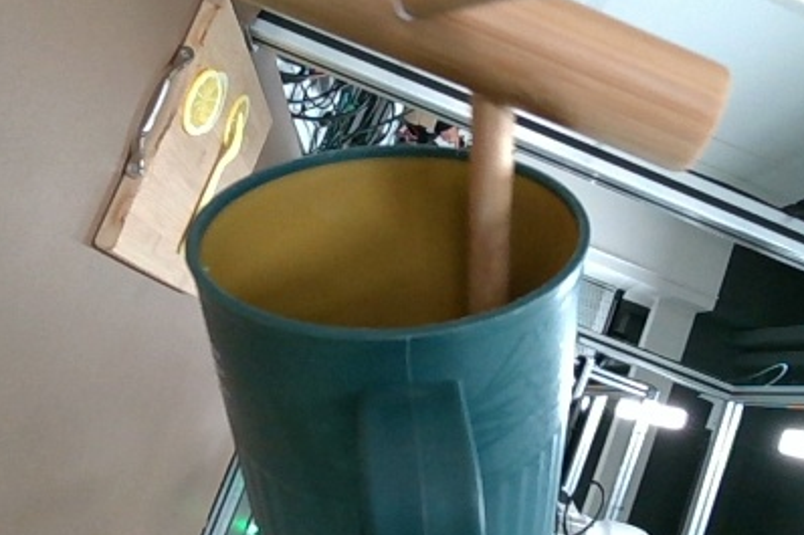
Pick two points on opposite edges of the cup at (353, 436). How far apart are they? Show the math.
Actual size ≈ 6.9 cm
Endpoints: (230, 423), (559, 460)
Apparent size = √((559 − 230)² + (460 − 423)²) = 331 px
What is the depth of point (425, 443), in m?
0.13
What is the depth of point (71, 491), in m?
0.81
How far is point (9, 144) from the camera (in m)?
0.46
